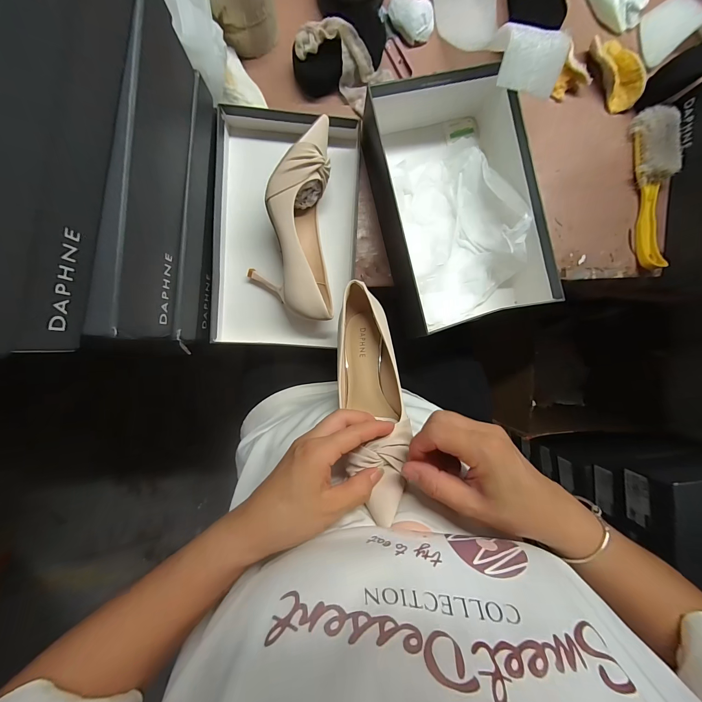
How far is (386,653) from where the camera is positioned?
152mm

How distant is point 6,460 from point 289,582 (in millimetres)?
1306

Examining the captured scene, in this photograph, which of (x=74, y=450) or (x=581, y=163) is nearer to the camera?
(x=581, y=163)

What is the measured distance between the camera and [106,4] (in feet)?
0.71

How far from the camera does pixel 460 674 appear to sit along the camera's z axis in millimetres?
148

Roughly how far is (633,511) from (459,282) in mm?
588

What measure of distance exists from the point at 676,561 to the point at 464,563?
621mm

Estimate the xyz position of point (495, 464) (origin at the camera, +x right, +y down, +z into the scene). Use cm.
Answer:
(10.5, 8.3, 22.2)

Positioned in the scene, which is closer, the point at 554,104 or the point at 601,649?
the point at 601,649

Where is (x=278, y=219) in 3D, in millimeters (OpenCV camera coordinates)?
(-88, -158, 367)

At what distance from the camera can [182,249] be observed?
0.34 meters

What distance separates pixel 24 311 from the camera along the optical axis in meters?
0.19

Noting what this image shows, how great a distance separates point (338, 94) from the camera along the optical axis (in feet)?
1.42

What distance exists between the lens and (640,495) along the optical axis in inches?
22.54

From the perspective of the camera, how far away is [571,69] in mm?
434

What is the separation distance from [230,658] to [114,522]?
1.32 meters

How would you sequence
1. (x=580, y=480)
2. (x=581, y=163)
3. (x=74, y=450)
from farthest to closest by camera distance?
(x=74, y=450), (x=580, y=480), (x=581, y=163)

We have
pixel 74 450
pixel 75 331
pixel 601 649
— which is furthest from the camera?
pixel 74 450

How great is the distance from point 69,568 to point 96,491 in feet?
0.87

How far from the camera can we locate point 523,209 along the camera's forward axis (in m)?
0.39

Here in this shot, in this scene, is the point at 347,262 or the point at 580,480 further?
the point at 580,480

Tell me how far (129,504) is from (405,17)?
5.025 feet

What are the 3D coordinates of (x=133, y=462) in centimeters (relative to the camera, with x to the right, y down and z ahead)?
(-80.0, 40.9, 112.3)
